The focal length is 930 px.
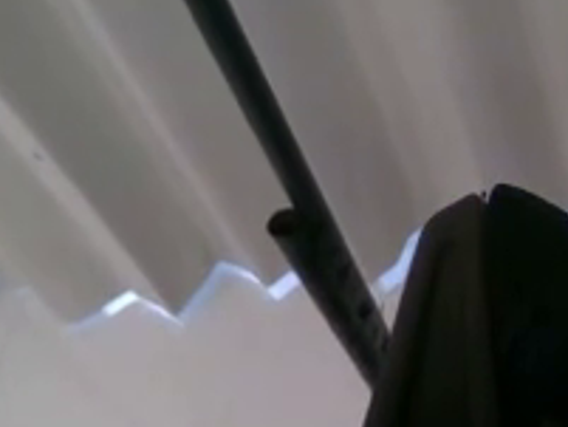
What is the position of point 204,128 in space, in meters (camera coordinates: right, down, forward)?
(-0.104, -0.117, 1.322)

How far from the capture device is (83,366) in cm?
158.7

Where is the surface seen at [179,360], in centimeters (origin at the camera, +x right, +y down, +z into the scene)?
(-16.3, 24.1, 152.1)

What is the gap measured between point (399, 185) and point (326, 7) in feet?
1.096

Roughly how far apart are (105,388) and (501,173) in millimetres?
734

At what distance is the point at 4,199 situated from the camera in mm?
1485

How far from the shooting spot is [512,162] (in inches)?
50.37

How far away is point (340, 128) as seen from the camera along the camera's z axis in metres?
1.284

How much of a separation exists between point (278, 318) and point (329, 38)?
508 mm

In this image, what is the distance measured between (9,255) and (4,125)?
0.947ft

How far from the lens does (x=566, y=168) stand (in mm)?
1290

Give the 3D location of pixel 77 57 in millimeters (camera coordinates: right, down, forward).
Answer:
(-264, -203, 1266)

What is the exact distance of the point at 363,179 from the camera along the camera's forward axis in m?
1.354

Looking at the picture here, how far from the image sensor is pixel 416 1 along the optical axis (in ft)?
3.647

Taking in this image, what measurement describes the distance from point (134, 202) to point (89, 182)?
0.079 metres

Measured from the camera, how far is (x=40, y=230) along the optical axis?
1.536 meters

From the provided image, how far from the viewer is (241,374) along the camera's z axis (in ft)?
4.771
